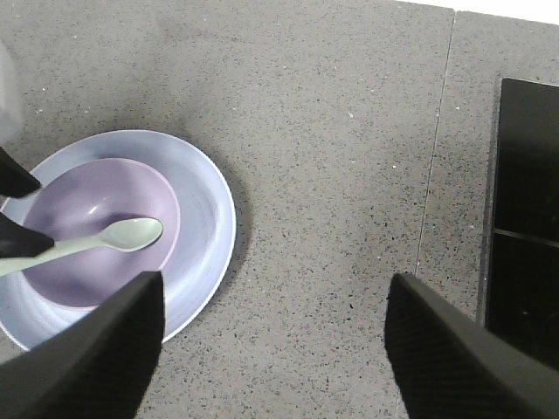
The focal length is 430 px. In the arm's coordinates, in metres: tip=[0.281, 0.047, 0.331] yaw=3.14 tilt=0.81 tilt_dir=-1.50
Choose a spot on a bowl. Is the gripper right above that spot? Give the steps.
Bowl: pixel (101, 192)
Going straight down, the gripper lands at: (298, 364)
Offset right in the picture ~ -0.182 m
Offset up in the picture ~ 0.150 m
Picture right, in the arm's axes = (cos(yaw), sin(yaw)) = (cos(3.14), sin(3.14)) = (-1.000, 0.002)
Picture up, in the arm's axes = (-sin(yaw), cos(yaw)) = (-0.002, -1.000)
Move = offset right * picture right + offset up * picture up = -0.182 * (-1.000, 0.002) + 0.150 * (-0.002, -1.000) = (0.182, -0.150) m
Target = tip + move = (0.281, 0.047) + (0.182, -0.150) = (0.463, -0.103) m
Distance to move = sqrt(0.182**2 + (-0.150)**2) = 0.236 m
Lined up (within 0.02 m)? 0.236 >= 0.02, so no
